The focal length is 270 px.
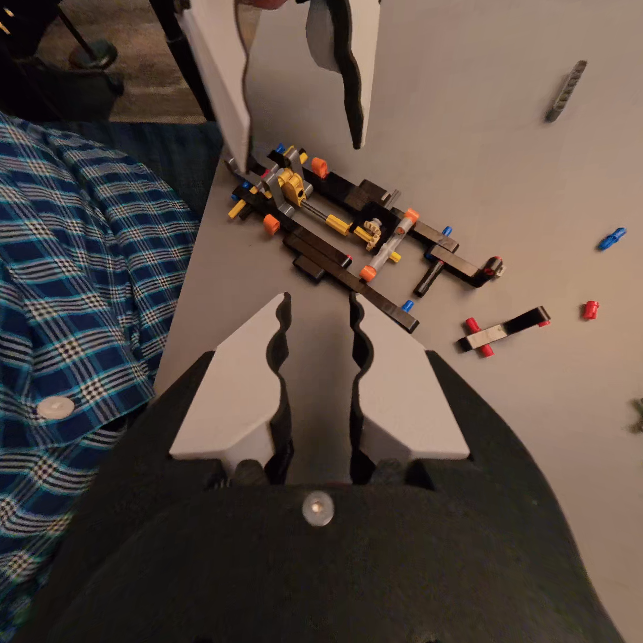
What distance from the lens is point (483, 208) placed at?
0.603 feet

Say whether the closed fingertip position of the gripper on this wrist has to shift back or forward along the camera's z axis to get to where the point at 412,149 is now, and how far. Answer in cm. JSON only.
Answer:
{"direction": "forward", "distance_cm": 5.1}

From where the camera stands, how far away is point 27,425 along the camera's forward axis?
0.106 metres

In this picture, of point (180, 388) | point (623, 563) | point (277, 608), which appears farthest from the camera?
point (623, 563)

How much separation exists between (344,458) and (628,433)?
146 mm

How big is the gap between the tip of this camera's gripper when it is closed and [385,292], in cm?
4.6

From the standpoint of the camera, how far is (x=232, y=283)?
18.4 cm

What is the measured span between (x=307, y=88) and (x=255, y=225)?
0.140m

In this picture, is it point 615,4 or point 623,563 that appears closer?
point 623,563

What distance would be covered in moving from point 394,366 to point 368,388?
0.044 ft

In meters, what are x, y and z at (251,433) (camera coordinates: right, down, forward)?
(-0.017, 0.028, 0.066)

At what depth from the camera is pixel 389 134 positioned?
0.210 metres

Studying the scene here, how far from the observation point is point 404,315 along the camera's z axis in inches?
6.27

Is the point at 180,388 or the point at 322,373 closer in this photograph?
the point at 180,388

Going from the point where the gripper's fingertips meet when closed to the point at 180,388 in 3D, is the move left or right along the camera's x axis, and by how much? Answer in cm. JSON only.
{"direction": "left", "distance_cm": 4.1}

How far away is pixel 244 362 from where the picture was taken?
8.7 cm

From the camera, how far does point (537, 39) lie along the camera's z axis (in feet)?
0.737

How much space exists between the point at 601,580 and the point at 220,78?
29.2 centimetres

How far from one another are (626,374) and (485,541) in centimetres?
17.1

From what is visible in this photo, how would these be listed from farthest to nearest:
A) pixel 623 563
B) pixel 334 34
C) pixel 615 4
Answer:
pixel 615 4
pixel 334 34
pixel 623 563

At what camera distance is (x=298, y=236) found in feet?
0.593

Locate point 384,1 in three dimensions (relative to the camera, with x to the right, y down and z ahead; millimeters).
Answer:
(60, -305, 257)

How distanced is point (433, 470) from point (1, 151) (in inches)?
10.16

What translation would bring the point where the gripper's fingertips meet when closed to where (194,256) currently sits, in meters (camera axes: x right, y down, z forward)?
(-0.091, -0.032, 0.041)

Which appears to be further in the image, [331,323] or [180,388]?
[331,323]

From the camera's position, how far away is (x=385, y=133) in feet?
0.691

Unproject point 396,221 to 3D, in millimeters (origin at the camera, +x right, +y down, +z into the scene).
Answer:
(47, -63, 169)
